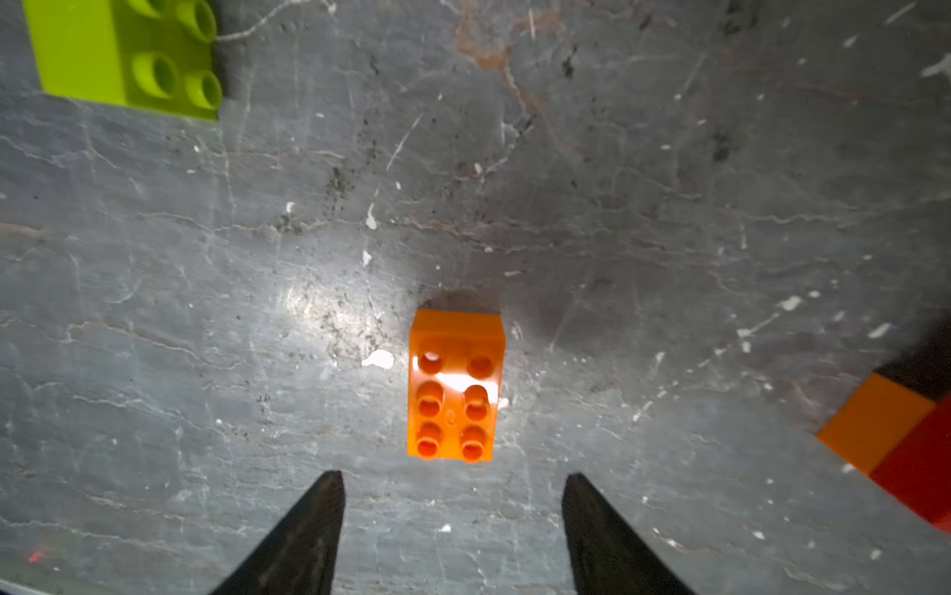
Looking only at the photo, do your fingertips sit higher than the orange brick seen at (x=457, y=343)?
no
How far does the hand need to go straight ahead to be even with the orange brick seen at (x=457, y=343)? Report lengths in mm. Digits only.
27
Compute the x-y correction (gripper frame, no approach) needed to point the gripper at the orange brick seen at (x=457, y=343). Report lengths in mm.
left 2 and up 28
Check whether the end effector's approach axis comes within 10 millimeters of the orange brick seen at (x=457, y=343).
no
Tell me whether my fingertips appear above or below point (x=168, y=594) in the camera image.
above
